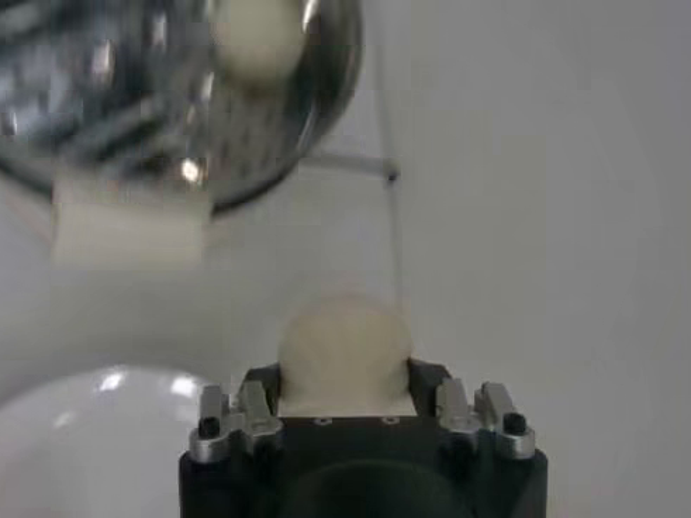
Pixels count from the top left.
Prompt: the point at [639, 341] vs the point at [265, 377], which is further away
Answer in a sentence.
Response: My answer is the point at [639, 341].

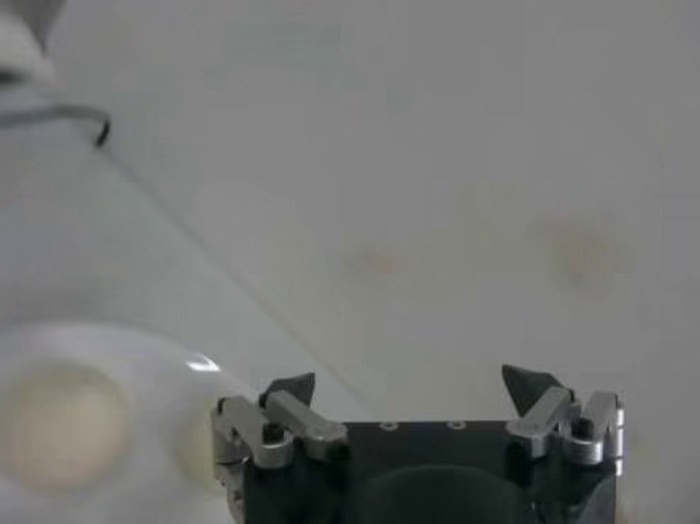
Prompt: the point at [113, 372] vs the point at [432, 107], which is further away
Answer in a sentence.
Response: My answer is the point at [432, 107].

